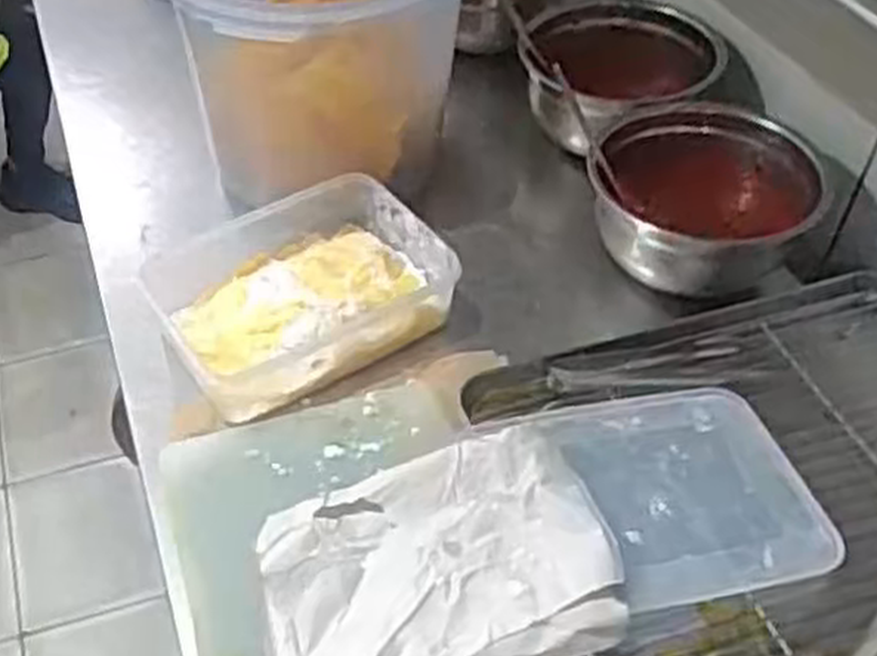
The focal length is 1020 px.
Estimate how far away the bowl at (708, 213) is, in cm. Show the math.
Edge pixels: (593, 196), (831, 196)
Physical span ≈ 20.9 cm
Span in the image = 831 - 593 = 238 px
Distance = focal length × physical span / span in the image = 1020 × 20.9 / 238 = 89.6 cm
